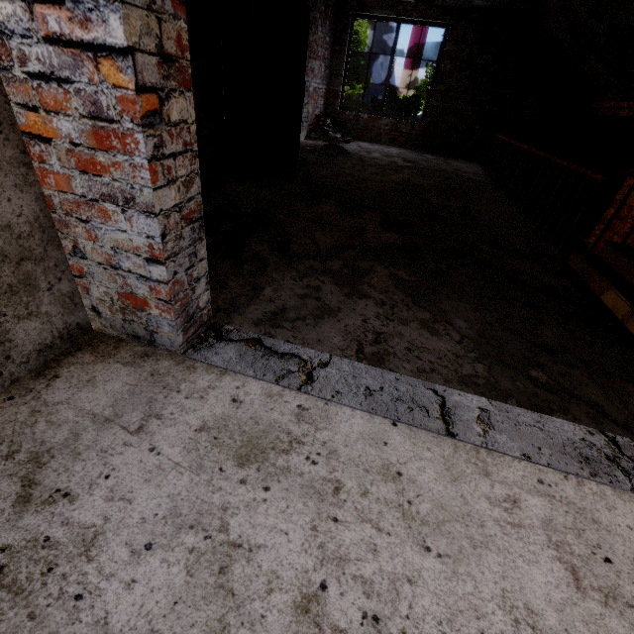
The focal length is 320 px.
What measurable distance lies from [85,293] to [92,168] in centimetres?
64

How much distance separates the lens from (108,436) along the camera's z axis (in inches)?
47.3

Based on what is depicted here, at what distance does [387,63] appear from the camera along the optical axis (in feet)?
250

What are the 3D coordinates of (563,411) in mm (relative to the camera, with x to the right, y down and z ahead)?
(1226, 471, 1579)

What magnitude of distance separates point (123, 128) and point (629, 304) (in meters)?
3.28

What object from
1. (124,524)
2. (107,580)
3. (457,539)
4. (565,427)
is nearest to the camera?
(107,580)

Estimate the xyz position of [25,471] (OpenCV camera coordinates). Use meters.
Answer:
(-0.98, 0.52, 1.07)

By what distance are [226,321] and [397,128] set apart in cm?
999

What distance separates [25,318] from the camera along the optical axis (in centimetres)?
131

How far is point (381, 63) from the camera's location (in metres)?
74.6

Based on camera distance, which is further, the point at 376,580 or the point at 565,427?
the point at 565,427

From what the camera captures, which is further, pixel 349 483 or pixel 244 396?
pixel 244 396

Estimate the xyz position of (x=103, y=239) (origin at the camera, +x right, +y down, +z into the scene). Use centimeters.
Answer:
(-88, -32, 130)

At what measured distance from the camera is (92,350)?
5.06ft

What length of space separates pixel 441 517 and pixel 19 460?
58.2 inches

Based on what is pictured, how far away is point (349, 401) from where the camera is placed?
1465 mm

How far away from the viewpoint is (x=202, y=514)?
1.03 m

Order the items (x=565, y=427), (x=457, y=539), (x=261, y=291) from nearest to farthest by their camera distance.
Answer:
(x=457, y=539), (x=565, y=427), (x=261, y=291)

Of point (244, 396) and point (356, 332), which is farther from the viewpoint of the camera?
point (356, 332)

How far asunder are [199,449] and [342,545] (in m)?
0.60

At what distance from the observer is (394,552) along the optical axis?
1.01 meters

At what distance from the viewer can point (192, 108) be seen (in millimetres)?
1212

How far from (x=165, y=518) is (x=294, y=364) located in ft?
2.68
